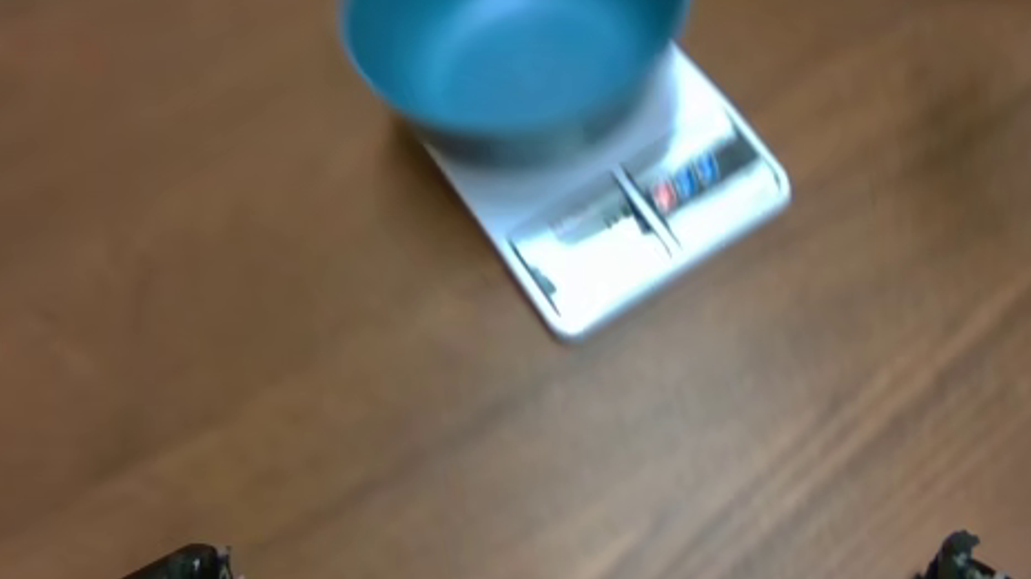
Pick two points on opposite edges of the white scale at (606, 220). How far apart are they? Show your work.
Real size: about 15.2 cm
Opposite edges: (497, 247), (727, 101)
Size in the image = sqrt((727 - 497)^2 + (247 - 101)^2) = 272 px
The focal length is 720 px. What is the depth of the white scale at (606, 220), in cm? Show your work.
Distance = focal length * real size / size in the image = 720 * 15.2 / 272 = 40.2 cm
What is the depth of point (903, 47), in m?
0.43
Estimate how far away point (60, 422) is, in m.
0.38
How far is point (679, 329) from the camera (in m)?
0.38
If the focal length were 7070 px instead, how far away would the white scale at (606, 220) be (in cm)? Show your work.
Distance = focal length * real size / size in the image = 7070 * 15.2 / 272 = 395.1 cm
